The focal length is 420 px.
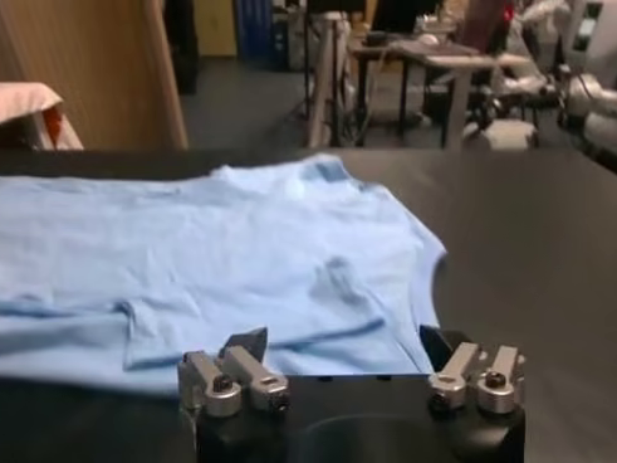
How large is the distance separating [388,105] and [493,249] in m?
3.642

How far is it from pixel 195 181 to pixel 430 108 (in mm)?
3579

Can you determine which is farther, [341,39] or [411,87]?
[411,87]

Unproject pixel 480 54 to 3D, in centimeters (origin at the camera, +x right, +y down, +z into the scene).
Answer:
(61.9, -63.3, 146.0)

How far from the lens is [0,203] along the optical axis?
48.3cm

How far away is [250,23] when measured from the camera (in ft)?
20.401

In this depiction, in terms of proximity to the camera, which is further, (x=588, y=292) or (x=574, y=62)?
(x=574, y=62)

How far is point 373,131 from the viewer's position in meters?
3.459

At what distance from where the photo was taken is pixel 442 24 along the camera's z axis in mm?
2957

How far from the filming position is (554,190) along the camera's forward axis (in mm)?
475

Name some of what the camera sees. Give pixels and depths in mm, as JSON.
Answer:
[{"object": "shirt", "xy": [172, 266], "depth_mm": 362}]

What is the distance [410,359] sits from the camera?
0.272 meters

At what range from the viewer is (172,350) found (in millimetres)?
275

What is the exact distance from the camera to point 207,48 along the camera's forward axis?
21.109ft

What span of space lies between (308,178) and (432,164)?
0.174 meters

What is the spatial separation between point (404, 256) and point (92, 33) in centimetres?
189.0

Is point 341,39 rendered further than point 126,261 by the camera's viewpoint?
Yes

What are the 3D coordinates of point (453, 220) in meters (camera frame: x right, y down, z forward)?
(0.149, -0.011, 0.420)
